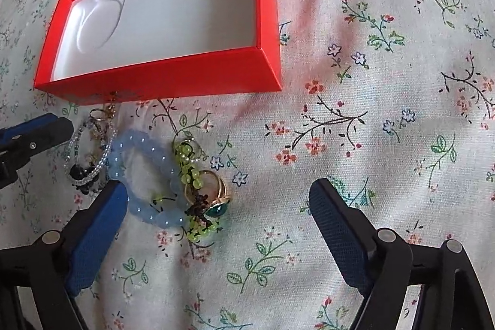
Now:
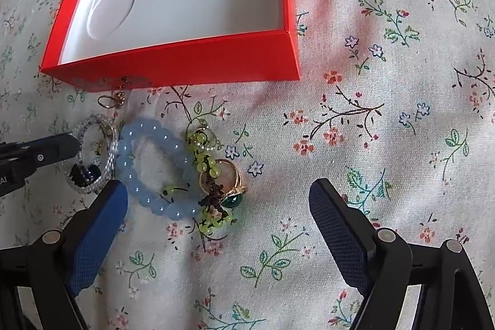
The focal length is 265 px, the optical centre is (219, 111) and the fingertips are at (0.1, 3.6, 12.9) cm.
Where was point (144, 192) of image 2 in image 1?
[135, 201]
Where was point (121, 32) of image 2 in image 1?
[108, 47]
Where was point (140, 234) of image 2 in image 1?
[132, 242]
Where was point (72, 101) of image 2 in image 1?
[66, 113]
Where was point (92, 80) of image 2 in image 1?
[83, 94]
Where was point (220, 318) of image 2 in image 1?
[209, 322]
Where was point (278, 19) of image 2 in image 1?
[254, 34]
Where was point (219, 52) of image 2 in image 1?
[198, 68]
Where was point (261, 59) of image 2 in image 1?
[240, 73]
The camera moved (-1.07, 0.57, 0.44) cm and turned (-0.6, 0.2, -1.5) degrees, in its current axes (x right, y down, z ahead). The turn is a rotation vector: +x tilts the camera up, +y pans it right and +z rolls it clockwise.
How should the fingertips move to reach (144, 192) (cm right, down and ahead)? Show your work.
Match in image 1: (135, 201)
Lens distortion: too large to triangulate
Depth by eye ≈ 16.6 cm
Right of the camera ≈ -4.9 cm
Down from the camera ≈ 5.4 cm
From the fingertips = (right, down, depth) − fingertips = (-4.9, 5.4, 16.6) − (0.1, 3.6, 12.9) = (-5.0, 1.8, 3.7) cm
Would closing now pinch that exact spot? no
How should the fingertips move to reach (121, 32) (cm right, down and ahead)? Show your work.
Match in image 1: (108, 47)
Lens distortion: large, but it mostly cancels out here
With the camera's turn undone = (108, 47) rotated by (0.6, -0.2, 1.5) degrees = (108, 41)
Disparity in x = 108 − 121 = -13 px
Pixels from centre = 108 − 219 = -111 px
Depth = (focal length × move right − pixels from centre × move ahead) / disparity = (265 × (-1.07) − (-111) × 0.44) / (-13) = (-283.55 − (-48.84)) / (-13) = -234.71 / (-13) = 18.1 cm
Right of the camera ≈ -7.3 cm
Down from the camera ≈ -5.9 cm
From the fingertips = (right, down, depth) − fingertips = (-7.3, -5.9, 18.1) − (0.1, 3.6, 12.9) = (-7.4, -9.5, 5.2) cm
Would closing now pinch that exact spot? no
